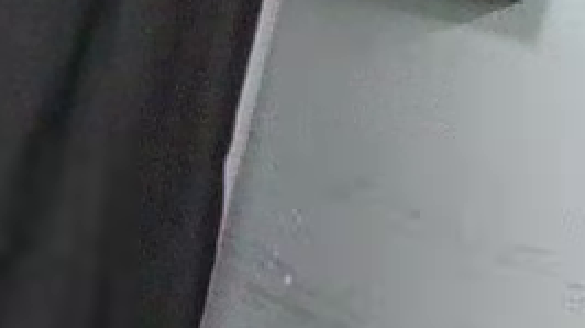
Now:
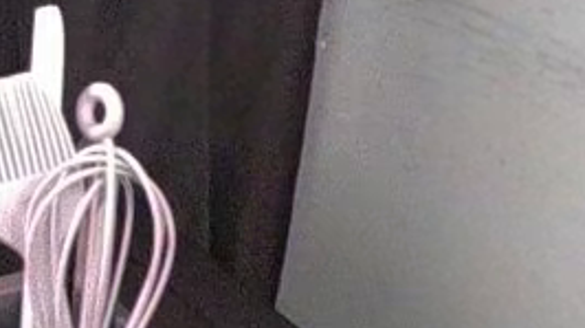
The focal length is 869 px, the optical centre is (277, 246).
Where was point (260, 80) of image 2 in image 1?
out of view
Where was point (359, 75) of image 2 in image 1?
out of view
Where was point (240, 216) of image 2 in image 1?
out of view
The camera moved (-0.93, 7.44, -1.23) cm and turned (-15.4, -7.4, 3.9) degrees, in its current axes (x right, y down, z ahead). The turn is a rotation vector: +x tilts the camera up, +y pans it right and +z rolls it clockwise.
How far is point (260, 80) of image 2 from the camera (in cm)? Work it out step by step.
In image 1: out of view, so can't triangulate
Estimated depth ≈ 90.2 cm
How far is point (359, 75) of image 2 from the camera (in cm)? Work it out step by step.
In image 1: out of view, so can't triangulate
Estimated depth ≈ 88.8 cm
